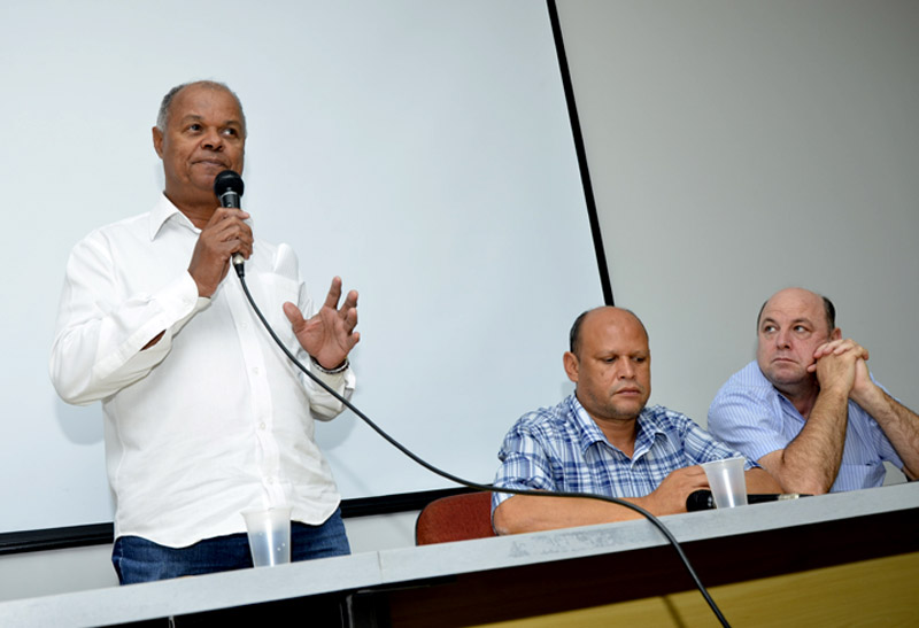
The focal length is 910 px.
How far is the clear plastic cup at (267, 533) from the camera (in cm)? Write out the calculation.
Opposite edges: (267, 508), (267, 567)
Real span parallel to the image plane ~ 6.9 cm
Span in the image = 567 - 508 = 59 px
Depth = focal length * real span / span in the image = 910 * 6.9 / 59 = 106.4 cm
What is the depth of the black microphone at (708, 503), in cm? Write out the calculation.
Opposite edges: (686, 509), (806, 494)
Real span parallel to the image plane ~ 17.8 cm
Span in the image = sqrt((806 - 686)**2 + (509 - 494)**2) = 121 px
Depth = focal length * real span / span in the image = 910 * 17.8 / 121 = 133.9 cm
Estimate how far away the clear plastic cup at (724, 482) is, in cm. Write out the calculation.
Opposite edges: (723, 459), (733, 507)
Real span parallel to the image plane ~ 7.0 cm
Span in the image = sqrt((733 - 723)**2 + (507 - 459)**2) = 49 px
Depth = focal length * real span / span in the image = 910 * 7.0 / 49 = 130.0 cm
